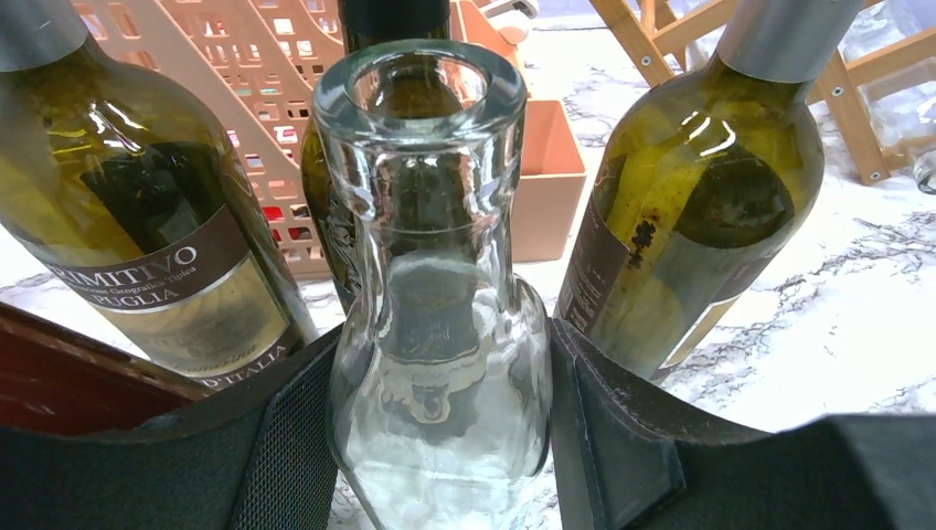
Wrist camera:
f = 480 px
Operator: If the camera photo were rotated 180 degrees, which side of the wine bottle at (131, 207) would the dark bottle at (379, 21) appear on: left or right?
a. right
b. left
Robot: b.
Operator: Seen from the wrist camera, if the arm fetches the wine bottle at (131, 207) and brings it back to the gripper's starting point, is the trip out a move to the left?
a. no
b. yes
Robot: b.
